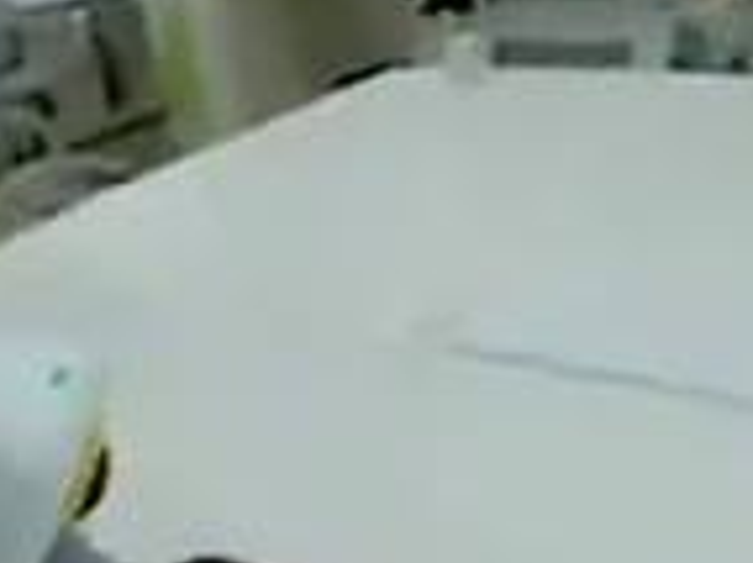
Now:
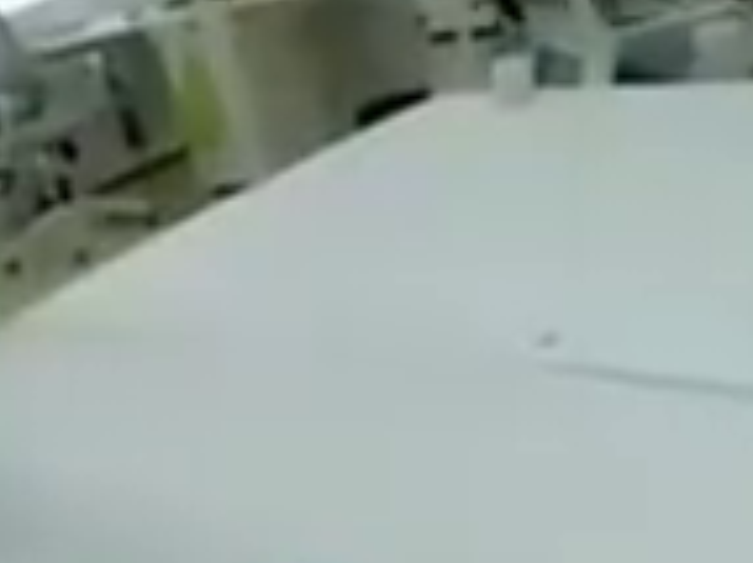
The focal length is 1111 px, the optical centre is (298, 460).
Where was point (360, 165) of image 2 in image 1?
[312, 136]
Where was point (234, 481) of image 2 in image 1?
[139, 445]
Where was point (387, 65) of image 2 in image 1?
[372, 35]
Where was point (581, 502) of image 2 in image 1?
[471, 484]
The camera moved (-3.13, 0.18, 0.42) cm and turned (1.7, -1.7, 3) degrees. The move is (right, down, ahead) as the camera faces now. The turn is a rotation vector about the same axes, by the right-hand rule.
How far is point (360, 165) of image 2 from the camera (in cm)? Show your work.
Match in image 1: (312, 136)
Lens distortion: too large to triangulate
Estimated depth ≈ 105.9 cm
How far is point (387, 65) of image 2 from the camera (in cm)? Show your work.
Match in image 1: (372, 35)
Lens distortion: too large to triangulate
Estimated depth ≈ 424.1 cm
